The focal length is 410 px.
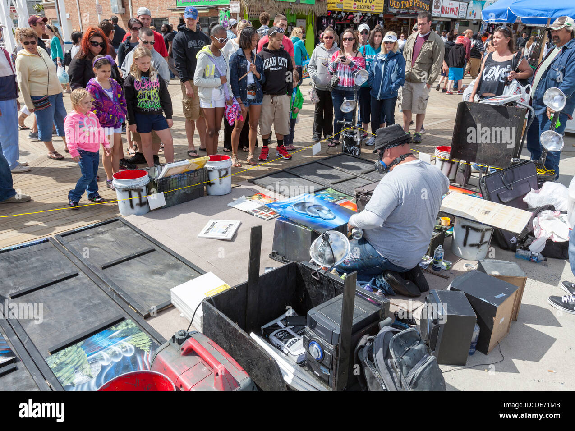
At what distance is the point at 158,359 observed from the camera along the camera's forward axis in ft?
7.68

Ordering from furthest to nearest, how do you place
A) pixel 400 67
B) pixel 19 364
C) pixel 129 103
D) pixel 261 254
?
pixel 400 67 → pixel 129 103 → pixel 261 254 → pixel 19 364

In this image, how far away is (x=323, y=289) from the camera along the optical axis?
2987mm

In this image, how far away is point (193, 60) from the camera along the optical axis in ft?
21.0

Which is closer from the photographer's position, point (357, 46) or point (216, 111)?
point (216, 111)

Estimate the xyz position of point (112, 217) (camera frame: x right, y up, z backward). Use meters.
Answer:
(-2.00, -0.03, -4.71)

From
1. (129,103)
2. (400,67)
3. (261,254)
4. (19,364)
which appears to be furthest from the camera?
(400,67)

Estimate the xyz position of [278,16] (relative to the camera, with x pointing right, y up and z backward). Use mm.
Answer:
(-164, 3471, -7114)

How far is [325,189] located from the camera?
5771 mm

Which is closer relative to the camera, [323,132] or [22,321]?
[22,321]

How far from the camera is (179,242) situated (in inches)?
170

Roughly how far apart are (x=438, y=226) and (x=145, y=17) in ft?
19.1

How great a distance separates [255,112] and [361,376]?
476cm

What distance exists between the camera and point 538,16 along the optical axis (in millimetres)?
9175

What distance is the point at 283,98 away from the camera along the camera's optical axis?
255 inches

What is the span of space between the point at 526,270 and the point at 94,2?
2638cm

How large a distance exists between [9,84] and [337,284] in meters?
5.37

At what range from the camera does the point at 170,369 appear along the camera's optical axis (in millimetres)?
2245

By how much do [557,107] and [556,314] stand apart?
3.46m

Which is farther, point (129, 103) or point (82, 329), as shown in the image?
point (129, 103)

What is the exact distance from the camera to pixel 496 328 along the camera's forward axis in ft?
9.49

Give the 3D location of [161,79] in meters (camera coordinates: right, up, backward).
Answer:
(-1.70, 1.84, -5.51)

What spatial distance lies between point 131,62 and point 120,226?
7.61 feet
